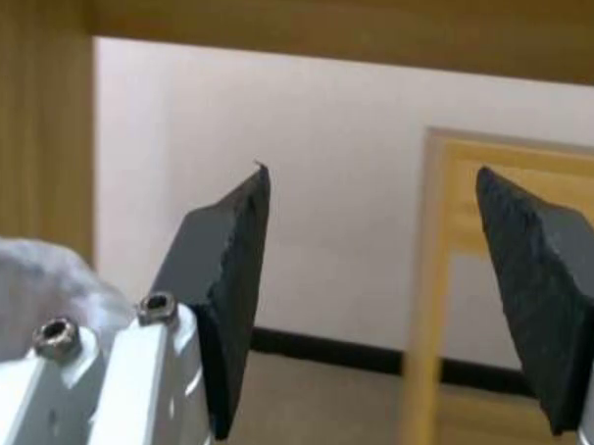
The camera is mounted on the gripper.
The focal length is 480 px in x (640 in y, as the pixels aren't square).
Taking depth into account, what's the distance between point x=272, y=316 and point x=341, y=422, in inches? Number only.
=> 11.5
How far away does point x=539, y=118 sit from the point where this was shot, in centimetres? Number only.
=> 98.6
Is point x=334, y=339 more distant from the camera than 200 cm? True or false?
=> False
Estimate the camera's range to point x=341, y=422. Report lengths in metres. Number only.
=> 0.972
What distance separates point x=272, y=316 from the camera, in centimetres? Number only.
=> 118.1
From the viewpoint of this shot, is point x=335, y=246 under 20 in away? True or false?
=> False
